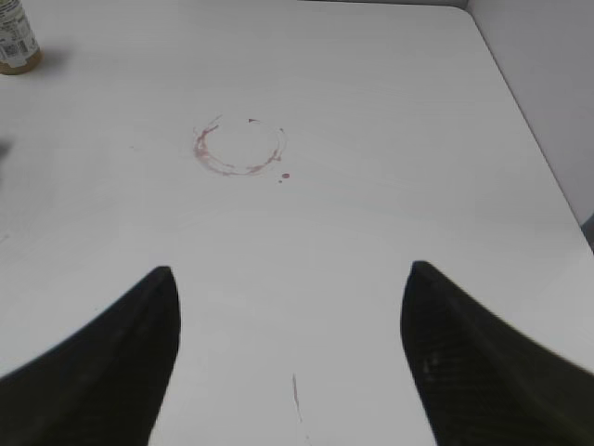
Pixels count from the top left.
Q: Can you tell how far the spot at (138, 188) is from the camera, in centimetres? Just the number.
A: 41
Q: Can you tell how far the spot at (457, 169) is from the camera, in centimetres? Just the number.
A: 45
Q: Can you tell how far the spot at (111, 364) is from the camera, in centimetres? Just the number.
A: 8
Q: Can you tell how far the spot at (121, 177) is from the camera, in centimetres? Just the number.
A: 41
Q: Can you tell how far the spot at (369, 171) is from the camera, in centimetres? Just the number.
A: 44
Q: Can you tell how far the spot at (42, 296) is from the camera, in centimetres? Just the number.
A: 34
